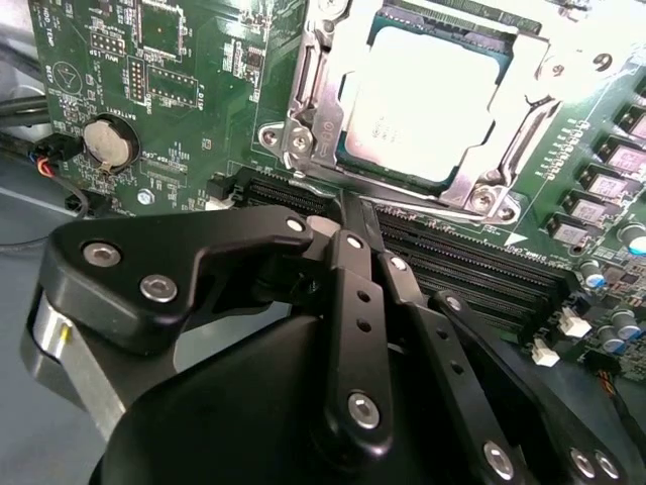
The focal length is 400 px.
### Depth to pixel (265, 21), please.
13 centimetres

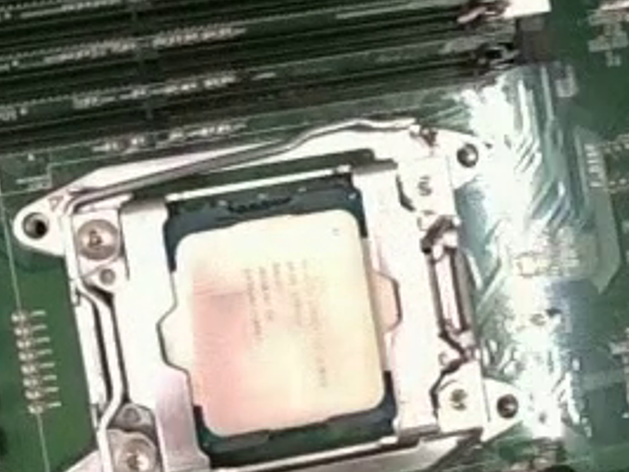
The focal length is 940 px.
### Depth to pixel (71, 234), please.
19 centimetres

